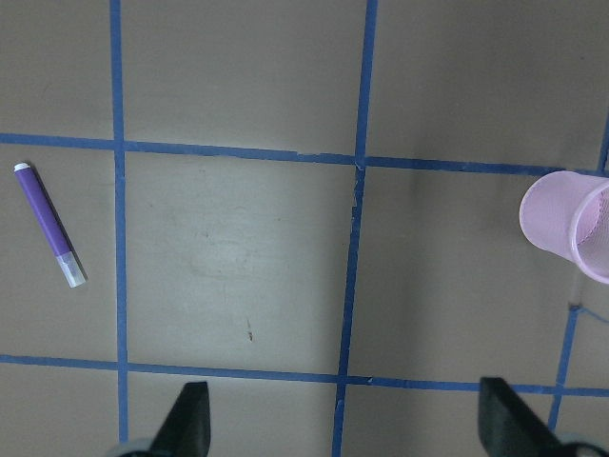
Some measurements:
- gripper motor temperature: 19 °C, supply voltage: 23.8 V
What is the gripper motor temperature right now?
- The gripper motor temperature is 19 °C.
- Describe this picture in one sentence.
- A pink cup lies on its side at the right and a purple pen or marker lies at the left on a grey-beige surface marked with blue grid lines, with dark gripper fingers showing at the bottom.
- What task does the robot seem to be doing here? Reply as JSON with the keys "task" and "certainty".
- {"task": "possibly picking up an item from the surface and moving it, though nothing is being held yet", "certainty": "low"}
- Give the depth of the pink cup at [571, 224] relative to the camera.
- 13.9in
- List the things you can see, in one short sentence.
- I can see a purple pen or marker, a pink cup on its side, a flat surface with blue grid lines, and two dark gripper fingertips.
- Quick one: depth of the point at [512, 228]?
- 17.8in
